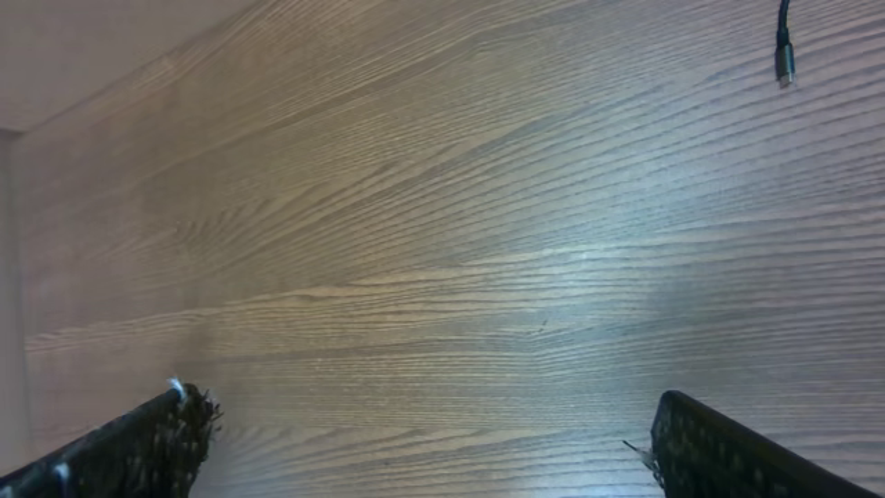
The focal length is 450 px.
From the fingertips, the distance to the silvery plug at (784, 60) comes to three hundred ninety-three millimetres.
